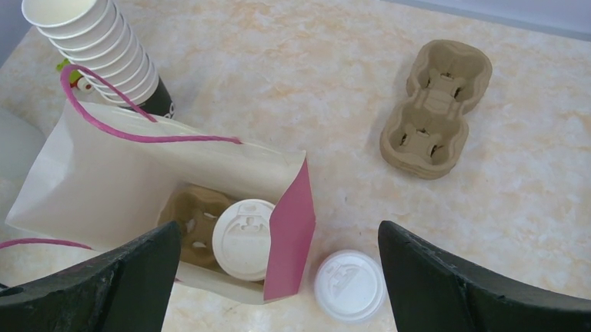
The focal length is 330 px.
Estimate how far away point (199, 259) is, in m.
0.472
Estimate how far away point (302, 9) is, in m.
0.642
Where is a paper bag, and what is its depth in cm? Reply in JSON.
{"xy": [103, 181], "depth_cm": 32.9}
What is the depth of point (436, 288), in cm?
9.2
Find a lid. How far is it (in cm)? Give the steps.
Position in the image: (349, 282)
Endpoints: (350, 250), (350, 322)
Span in pixels = 322 - 250 = 72 px
Physical span ≈ 9.3 cm
Depth = focal length * physical span / span in pixels = 330 * 9.3 / 72 = 42.6 cm
